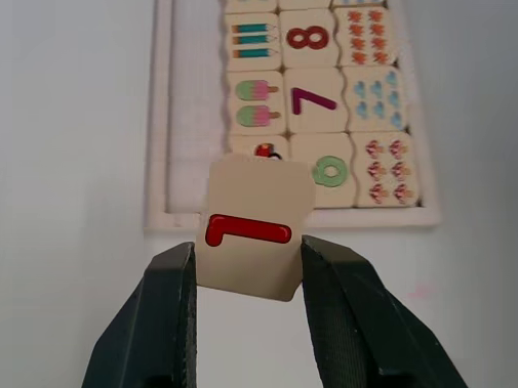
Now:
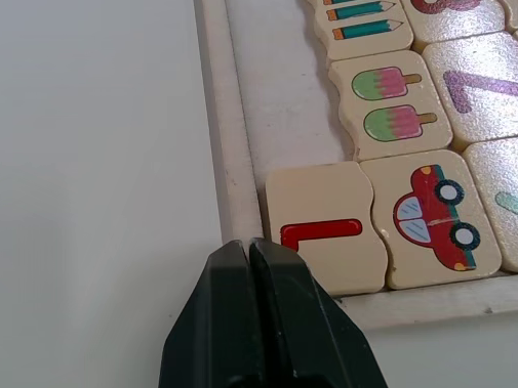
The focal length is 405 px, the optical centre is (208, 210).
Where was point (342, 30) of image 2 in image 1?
[239, 51]
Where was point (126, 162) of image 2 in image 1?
[93, 119]
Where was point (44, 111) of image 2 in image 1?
[44, 79]
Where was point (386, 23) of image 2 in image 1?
[267, 50]
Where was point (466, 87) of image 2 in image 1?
[302, 99]
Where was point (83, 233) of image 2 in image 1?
[62, 160]
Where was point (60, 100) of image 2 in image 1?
[55, 73]
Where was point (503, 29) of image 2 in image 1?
[335, 65]
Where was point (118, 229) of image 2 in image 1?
[84, 160]
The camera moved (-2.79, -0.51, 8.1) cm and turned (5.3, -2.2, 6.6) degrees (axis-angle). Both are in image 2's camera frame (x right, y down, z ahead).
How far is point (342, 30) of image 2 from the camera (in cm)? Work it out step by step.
Same point in image 1: (239, 51)
Lens distortion: small
With the camera's turn undone = (239, 51) rotated by (-5.3, 2.2, -6.6) degrees = (238, 89)
Shift in x = 238 - 342 = -104 px
Pixels from centre = 238 - 208 = 30 px
Depth = (focal length * move right - pixels from centre * move ahead) / shift = (405 * (-2.79) - 30 * 8.1) / (-104) = (-1129.95 - 243) / (-104) = -1372.95 / (-104) = 13.2 cm
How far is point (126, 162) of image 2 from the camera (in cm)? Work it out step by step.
Same point in image 1: (93, 119)
Lens distortion: small
With the camera's turn undone = (93, 119) rotated by (-5.3, 2.2, -6.6) degrees = (104, 171)
Shift in x = 104 - 126 = -22 px
Pixels from centre = 104 - 208 = -104 px
Depth = (focal length * move right - pixels from centre * move ahead) / shift = (405 * (-2.79) - (-104) * 8.1) / (-22) = (-1129.95 - (-842.4)) / (-22) = -287.55 / (-22) = 13.1 cm
